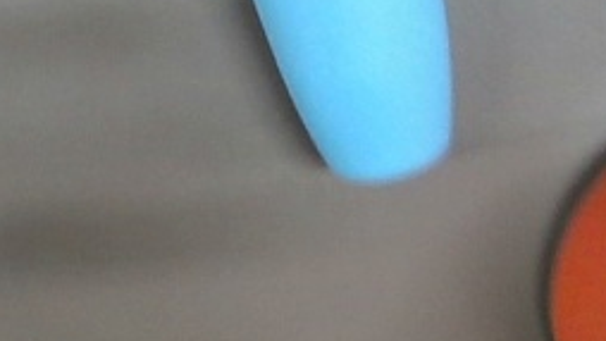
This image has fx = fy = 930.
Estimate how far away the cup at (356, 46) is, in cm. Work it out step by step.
Real size ≈ 6.8 cm
Edge pixels: (278, 66), (445, 24)
Size in pixels = √((445 − 278)² + (66 − 24)²) = 172 px
Depth = focal length × real size / size in pixels = 930 × 6.8 / 172 = 36.8 cm
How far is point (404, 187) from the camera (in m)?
0.433
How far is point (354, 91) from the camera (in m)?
0.366
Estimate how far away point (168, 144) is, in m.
0.428
